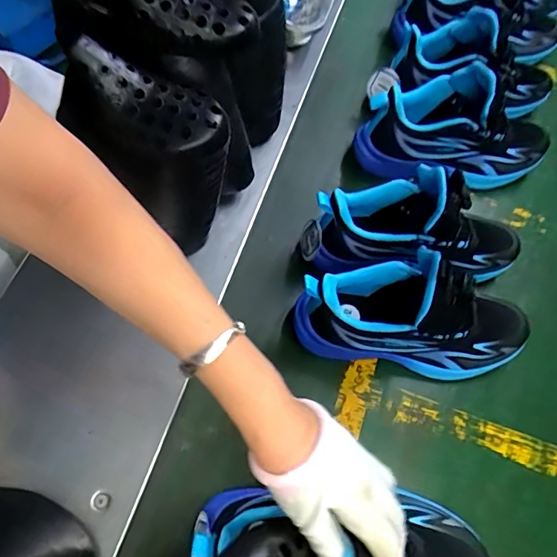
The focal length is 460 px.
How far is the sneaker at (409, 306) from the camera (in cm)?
46.8
